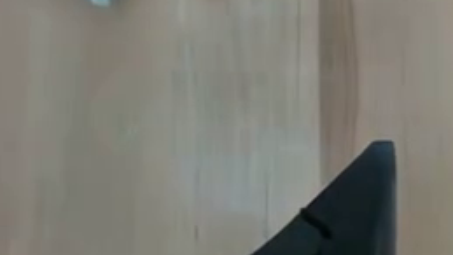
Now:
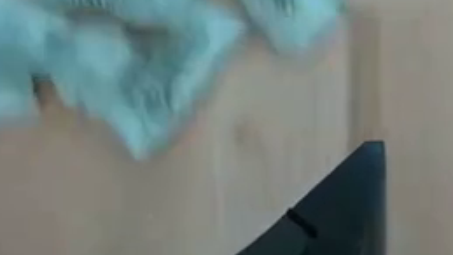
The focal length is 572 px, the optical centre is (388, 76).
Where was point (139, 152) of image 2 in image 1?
[97, 2]
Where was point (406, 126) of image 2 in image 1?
out of view
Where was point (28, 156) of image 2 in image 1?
out of view
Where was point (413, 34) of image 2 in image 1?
out of view
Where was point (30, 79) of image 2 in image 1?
out of view
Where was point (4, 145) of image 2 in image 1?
out of view
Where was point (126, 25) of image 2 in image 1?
out of view
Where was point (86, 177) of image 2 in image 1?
[44, 26]
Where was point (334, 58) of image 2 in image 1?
out of view
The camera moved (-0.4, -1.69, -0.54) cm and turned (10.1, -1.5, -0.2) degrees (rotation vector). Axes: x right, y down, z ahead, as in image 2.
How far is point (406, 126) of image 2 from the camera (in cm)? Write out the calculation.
In image 1: out of view, so can't triangulate
Depth ≈ 18.7 cm
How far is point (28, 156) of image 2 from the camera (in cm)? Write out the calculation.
In image 1: out of view, so can't triangulate
Depth ≈ 18.0 cm
